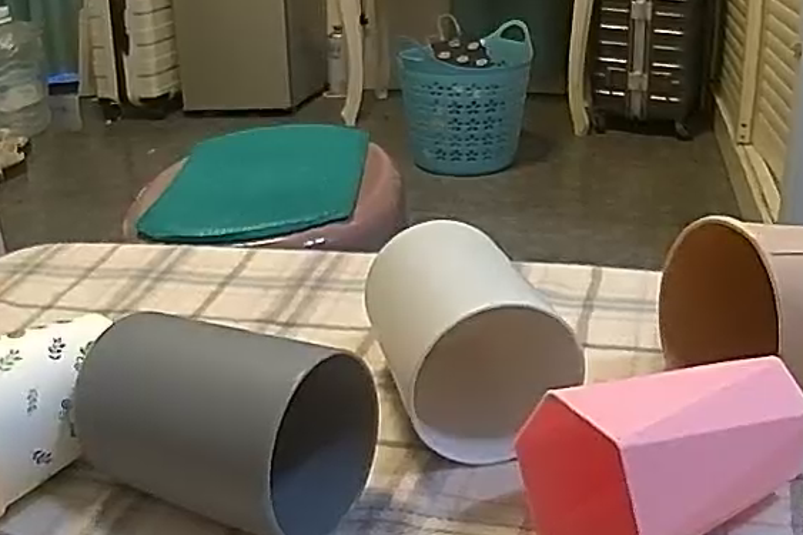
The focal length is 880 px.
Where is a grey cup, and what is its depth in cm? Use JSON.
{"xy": [250, 430], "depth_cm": 27.0}
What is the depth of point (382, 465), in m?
0.347
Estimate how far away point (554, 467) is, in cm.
29.0
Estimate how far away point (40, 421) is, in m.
0.302
